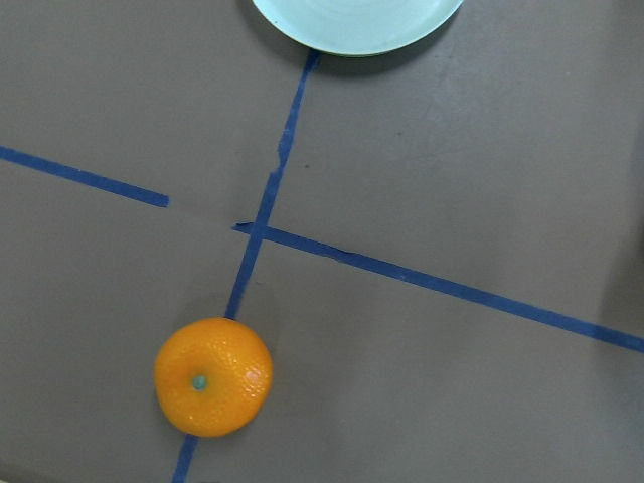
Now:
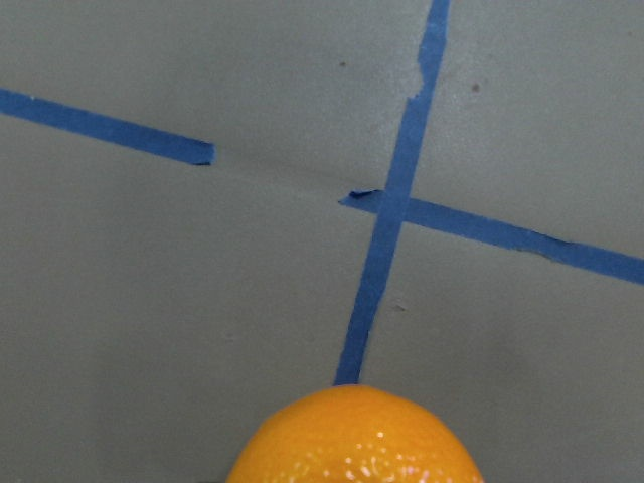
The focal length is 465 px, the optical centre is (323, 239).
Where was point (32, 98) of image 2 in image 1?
[79, 170]
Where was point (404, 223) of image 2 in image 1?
[263, 240]
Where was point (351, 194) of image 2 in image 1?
[237, 224]
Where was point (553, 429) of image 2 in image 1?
[329, 344]
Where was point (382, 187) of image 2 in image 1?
[253, 221]
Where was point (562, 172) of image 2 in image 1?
[350, 214]
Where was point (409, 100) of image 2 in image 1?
[271, 173]
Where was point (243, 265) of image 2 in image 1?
[182, 258]
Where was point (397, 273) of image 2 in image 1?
[258, 265]
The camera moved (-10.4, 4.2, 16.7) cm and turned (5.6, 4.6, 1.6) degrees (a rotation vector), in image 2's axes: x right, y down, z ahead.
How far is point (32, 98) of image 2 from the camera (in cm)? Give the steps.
Match in image 1: (79, 170)
Lens distortion: small
With the camera's turn undone = (79, 170) rotated by (-5.6, -4.6, -1.6) degrees = (30, 221)
Shift in y = 221 - 98 = 123 px
Pixels from centre = 221 - 239 = -18 px
Depth = (focal length × move down - pixels from centre × move ahead) / shift = (465 × 4.2 - (-18) × 16.7) / 123 = (1953 - (-300.6)) / 123 = 2253.6 / 123 = 18.3 cm
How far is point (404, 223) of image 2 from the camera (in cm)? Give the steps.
Match in image 1: (263, 240)
Lens distortion: small
With the camera's turn undone = (263, 240) rotated by (-5.6, -4.6, -1.6) degrees = (225, 288)
Shift in x = 225 - 404 = -179 px
Pixels from centre = 225 - 323 = -98 px
Depth = (focal length × move right - pixels from centre × move ahead) / shift = (465 × (-10.4) - (-98) × 16.7) / (-179) = (-4836 - (-1636.6)) / (-179) = -3199.4 / (-179) = 17.9 cm
